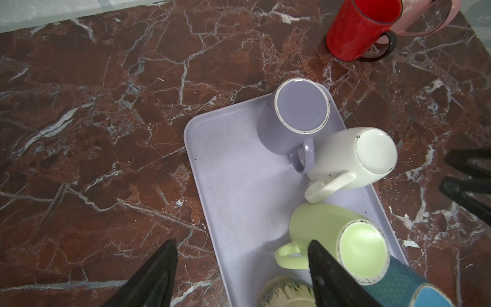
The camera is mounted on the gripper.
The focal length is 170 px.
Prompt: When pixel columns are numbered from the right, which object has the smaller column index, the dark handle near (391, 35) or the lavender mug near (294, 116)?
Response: the dark handle

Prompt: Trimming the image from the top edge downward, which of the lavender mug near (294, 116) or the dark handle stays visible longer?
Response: the lavender mug

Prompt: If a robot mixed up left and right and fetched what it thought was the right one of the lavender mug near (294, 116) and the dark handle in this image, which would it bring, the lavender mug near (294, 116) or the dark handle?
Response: the lavender mug

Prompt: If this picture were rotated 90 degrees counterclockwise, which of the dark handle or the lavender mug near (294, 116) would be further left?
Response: the dark handle

